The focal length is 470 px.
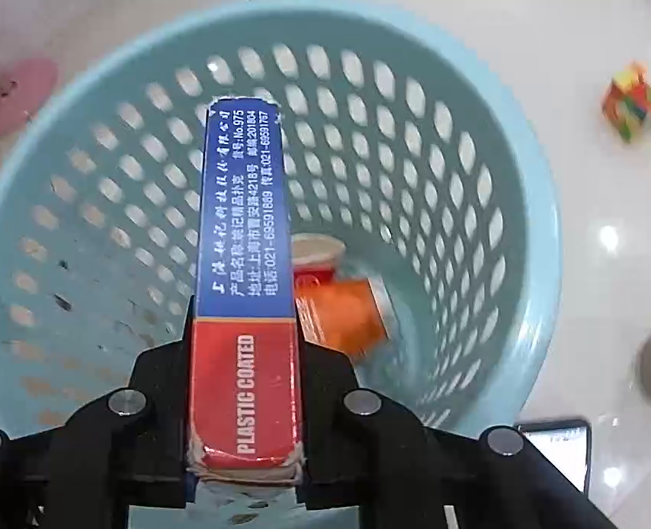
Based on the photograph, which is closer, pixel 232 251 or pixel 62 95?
pixel 232 251

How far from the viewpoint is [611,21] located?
491mm

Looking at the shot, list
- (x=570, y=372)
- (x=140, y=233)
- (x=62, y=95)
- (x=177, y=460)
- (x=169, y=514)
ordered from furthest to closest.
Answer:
1. (x=570, y=372)
2. (x=140, y=233)
3. (x=62, y=95)
4. (x=169, y=514)
5. (x=177, y=460)

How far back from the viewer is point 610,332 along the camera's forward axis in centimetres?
35.8

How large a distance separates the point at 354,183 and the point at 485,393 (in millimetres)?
217

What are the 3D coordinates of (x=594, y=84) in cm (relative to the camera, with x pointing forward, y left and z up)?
(45.9, -32.8, 19.3)

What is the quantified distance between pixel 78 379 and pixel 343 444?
19.7 cm

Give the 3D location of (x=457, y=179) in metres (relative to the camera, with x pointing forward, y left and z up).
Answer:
(0.221, -0.066, 0.040)

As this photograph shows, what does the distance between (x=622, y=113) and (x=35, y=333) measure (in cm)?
54.5

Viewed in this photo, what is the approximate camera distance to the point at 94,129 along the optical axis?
241mm

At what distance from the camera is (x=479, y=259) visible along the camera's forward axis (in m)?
0.21

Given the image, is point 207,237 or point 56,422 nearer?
point 207,237

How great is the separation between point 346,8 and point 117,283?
224 millimetres

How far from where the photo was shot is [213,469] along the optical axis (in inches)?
2.90

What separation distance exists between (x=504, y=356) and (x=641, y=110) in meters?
0.41

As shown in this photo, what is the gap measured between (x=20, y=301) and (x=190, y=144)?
0.490 ft

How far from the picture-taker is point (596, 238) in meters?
0.39

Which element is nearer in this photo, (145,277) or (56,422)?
(56,422)

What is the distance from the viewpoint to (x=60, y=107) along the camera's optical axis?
0.724 ft

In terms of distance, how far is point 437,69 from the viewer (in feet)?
0.62

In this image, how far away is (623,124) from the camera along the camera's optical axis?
16.35 inches

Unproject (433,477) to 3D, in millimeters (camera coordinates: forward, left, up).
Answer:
(68, -18, -34)

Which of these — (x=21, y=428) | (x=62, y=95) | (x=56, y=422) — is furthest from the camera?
(x=62, y=95)
